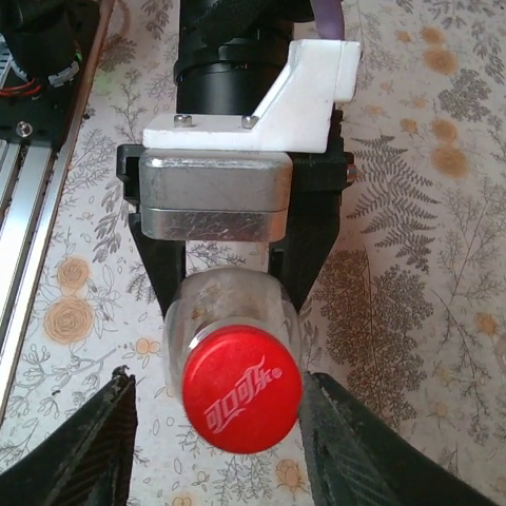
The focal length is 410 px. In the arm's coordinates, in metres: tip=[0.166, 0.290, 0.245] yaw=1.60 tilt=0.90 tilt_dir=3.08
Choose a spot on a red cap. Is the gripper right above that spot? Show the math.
Red cap: pixel (241, 389)
Where the gripper would land: (218, 394)
Gap right in the picture ≈ 0.005 m
Gap up in the picture ≈ 0.001 m
Picture right, in the arm's axes = (cos(yaw), sin(yaw)) = (cos(1.60), sin(1.60)) = (-0.029, 1.000)
Picture up, in the arm's axes = (-sin(yaw), cos(yaw)) = (-1.000, -0.029)
Move = gap right × picture right + gap up × picture up = 0.005 × (-0.029, 1.000) + 0.001 × (-1.000, -0.029) = (-0.001, 0.005) m
Target = tip + move = (0.166, 0.290) + (-0.001, 0.005) = (0.165, 0.295) m
Distance to move = √((-0.001)² + 0.005²) = 0.005 m
Lined up (within 0.02 m)? 0.005 < 0.02, so yes
